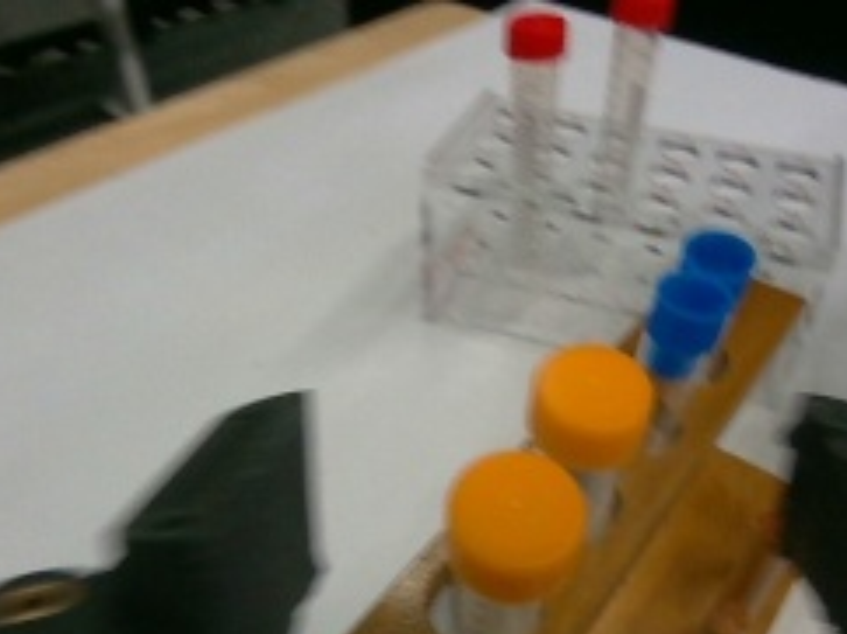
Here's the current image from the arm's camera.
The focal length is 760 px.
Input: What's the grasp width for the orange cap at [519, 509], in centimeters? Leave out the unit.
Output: 2.0
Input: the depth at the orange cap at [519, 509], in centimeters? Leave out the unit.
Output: 11.1
